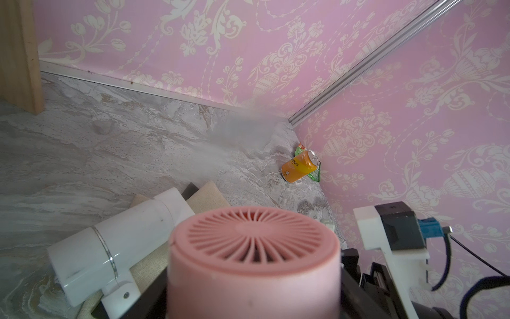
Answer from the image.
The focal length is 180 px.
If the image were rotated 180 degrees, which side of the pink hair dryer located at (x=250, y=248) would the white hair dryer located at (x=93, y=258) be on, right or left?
right
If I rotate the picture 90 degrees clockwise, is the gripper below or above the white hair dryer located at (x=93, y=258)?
below
